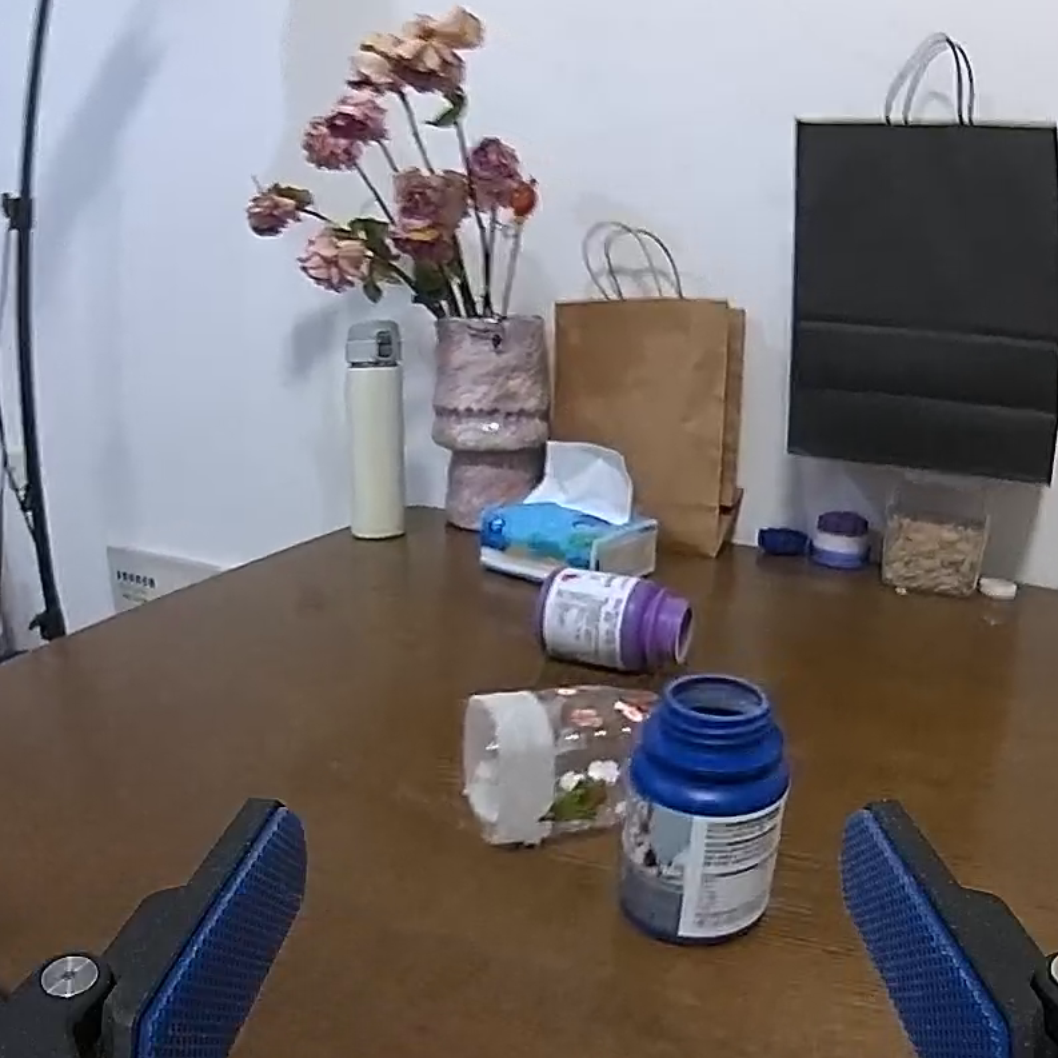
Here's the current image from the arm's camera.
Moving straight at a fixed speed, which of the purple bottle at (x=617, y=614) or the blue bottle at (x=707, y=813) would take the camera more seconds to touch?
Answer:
the purple bottle
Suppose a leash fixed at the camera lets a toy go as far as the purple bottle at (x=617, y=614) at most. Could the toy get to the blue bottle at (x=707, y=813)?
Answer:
yes
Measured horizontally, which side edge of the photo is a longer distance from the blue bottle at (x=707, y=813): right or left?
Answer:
left
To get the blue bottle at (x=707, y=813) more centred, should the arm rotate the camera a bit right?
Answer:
yes
